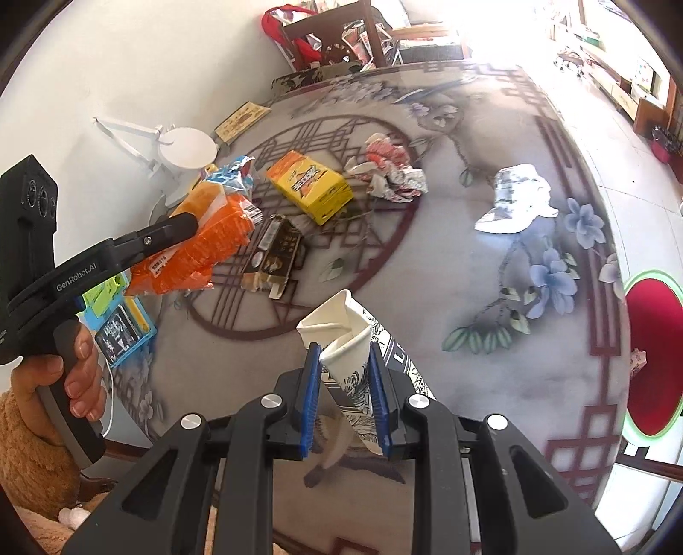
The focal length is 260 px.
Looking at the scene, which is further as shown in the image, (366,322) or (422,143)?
(422,143)

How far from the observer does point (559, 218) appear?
0.646ft

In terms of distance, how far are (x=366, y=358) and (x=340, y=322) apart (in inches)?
0.85

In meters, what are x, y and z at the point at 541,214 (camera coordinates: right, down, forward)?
(0.190, -0.070, 0.190)

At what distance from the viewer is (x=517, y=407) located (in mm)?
158

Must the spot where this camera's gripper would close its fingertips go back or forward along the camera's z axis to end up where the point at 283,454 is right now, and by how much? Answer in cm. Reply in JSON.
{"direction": "back", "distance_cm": 6.6}

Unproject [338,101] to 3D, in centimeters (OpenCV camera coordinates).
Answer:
(-0.8, -39.2, 45.1)

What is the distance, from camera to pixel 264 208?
371 mm

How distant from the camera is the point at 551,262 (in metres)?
0.188

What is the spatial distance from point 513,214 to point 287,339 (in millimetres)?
248

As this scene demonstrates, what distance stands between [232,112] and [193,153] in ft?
1.198

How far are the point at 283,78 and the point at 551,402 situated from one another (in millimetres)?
1116

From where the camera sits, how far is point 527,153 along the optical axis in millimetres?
239

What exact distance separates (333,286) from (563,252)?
0.788ft

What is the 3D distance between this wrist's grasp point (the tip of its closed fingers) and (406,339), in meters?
0.105

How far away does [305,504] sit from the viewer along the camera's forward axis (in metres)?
0.184

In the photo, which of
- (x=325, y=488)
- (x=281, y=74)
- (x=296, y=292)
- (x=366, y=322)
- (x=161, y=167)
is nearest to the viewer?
(x=366, y=322)

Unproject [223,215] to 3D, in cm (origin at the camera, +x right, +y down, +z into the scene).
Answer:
(-7.6, -4.6, 15.1)

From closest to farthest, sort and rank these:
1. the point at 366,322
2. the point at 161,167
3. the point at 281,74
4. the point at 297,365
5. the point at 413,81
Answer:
the point at 366,322 → the point at 297,365 → the point at 413,81 → the point at 161,167 → the point at 281,74

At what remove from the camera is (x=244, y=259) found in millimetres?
341

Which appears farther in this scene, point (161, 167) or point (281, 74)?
point (281, 74)

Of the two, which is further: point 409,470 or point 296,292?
point 296,292

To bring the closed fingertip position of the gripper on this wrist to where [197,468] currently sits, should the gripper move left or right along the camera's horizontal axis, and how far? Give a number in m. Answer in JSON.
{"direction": "left", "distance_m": 0.039}

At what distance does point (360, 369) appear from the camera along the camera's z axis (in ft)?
0.382

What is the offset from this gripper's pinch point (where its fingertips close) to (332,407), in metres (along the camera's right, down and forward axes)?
(-0.010, 0.071, 0.089)

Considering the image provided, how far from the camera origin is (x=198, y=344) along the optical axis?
0.315 metres

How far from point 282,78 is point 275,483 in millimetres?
1124
